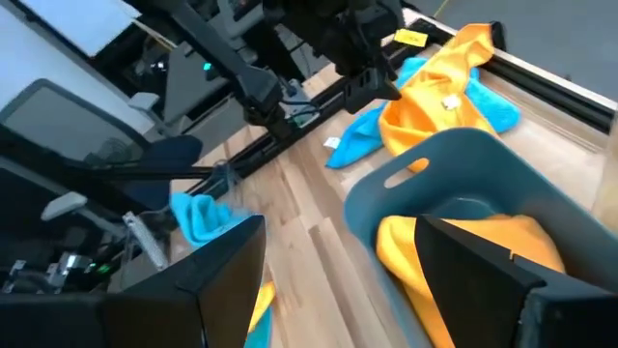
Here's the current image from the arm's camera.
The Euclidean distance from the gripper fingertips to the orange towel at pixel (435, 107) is 0.442 meters.
